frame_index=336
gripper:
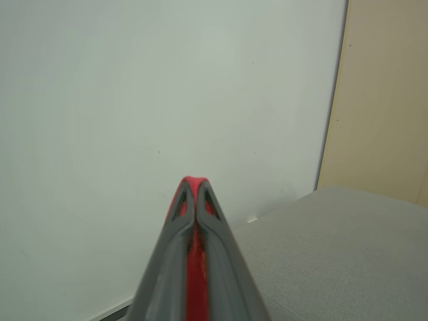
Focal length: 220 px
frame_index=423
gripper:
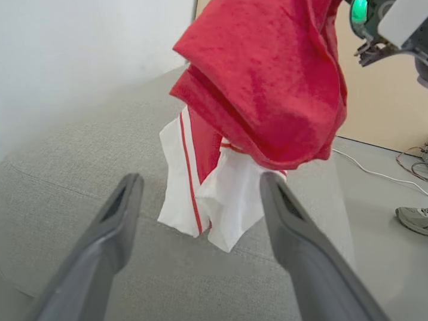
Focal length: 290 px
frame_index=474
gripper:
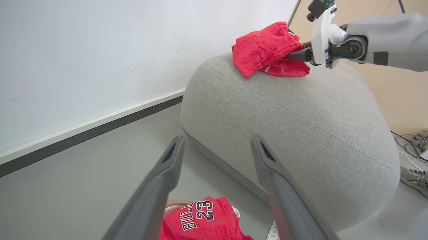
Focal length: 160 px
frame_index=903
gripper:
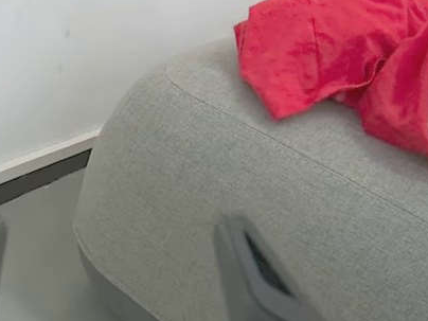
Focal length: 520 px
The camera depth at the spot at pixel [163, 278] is 494 mm.
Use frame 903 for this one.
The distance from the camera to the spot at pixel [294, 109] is 451 mm.
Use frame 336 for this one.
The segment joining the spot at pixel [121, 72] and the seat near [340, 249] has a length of 807 mm.
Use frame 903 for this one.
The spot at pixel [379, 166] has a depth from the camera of 435 mm.
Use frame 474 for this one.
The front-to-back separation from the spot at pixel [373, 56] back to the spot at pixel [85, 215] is 91 mm.
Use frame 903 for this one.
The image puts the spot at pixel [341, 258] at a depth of 416 mm.
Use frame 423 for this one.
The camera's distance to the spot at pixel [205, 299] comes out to 356 mm.
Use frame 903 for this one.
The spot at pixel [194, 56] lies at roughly 521 mm from the camera.
